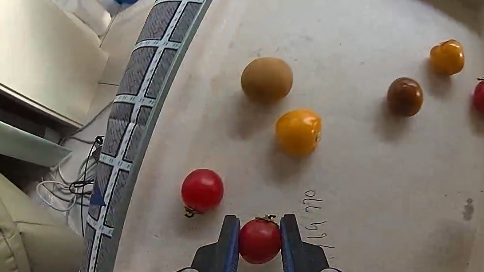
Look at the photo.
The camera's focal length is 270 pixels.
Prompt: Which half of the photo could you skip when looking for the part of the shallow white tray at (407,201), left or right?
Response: Left.

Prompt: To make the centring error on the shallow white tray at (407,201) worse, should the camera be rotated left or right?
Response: Left.

